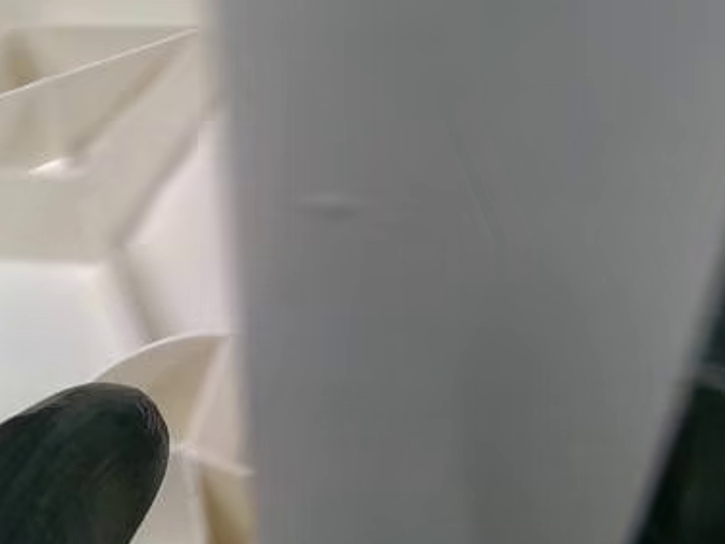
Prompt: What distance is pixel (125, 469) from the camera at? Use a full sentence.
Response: Pixel (125, 469) sits 7.7 centimeters from the camera.

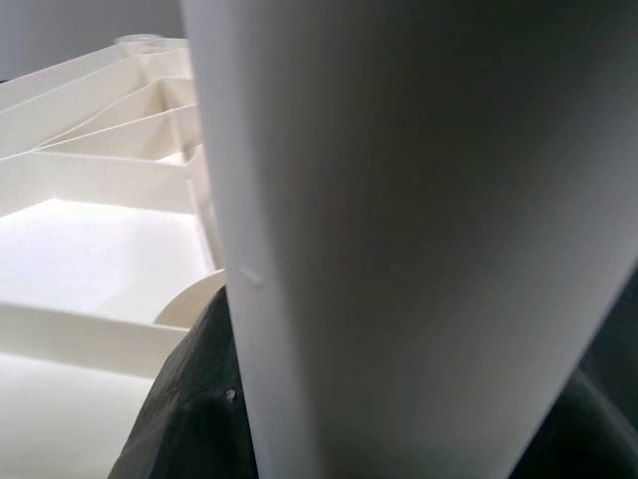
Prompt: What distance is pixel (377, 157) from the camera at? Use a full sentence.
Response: Pixel (377, 157) sits 4.5 centimeters from the camera.

